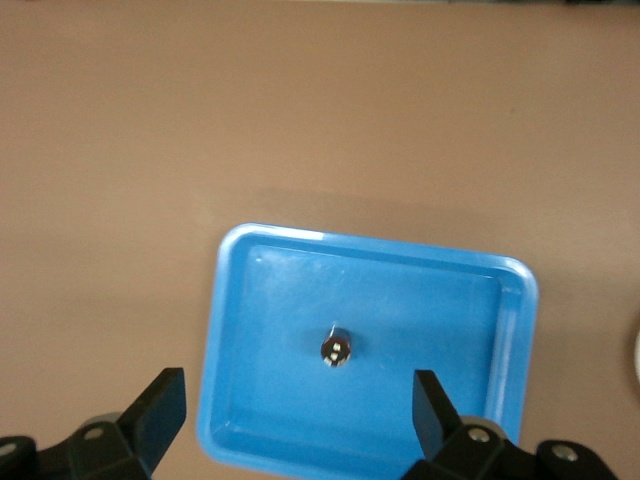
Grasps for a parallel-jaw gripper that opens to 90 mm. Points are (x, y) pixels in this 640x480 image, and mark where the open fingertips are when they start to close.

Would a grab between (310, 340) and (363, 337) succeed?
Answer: Yes

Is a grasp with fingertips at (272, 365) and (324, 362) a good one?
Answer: No

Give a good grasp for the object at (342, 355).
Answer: [[314, 338], [360, 349]]

